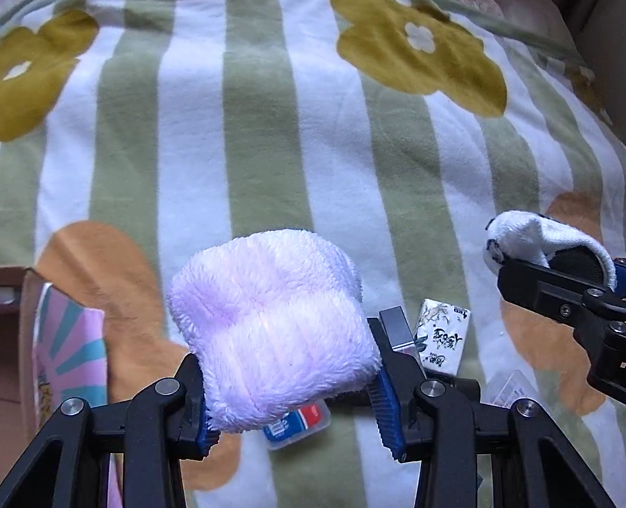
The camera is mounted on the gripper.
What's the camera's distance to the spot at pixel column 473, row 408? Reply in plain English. Along the camera's viewing axis, the spot at pixel column 473, row 408 is 6.9 cm out.
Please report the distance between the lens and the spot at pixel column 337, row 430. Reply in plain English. The spot at pixel column 337, row 430 lies at roughly 24.2 cm from the camera.
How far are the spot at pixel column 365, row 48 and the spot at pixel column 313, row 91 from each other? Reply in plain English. The Euclidean distance from the spot at pixel column 365, row 48 to the spot at pixel column 313, row 91 measures 12.0 cm.
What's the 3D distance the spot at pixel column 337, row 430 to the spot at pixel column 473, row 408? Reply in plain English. The spot at pixel column 473, row 408 lies at a distance from the spot at pixel column 337, row 430 of about 20.4 cm.
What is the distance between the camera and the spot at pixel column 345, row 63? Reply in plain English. The image puts the spot at pixel column 345, row 63 at a depth of 32.1 cm.
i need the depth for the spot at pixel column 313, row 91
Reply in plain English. The camera sees the spot at pixel column 313, row 91 at a depth of 30.0 cm.
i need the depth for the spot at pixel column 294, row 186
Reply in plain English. The spot at pixel column 294, row 186 sits 29.6 cm from the camera.
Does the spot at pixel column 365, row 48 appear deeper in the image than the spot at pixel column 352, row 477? Yes.
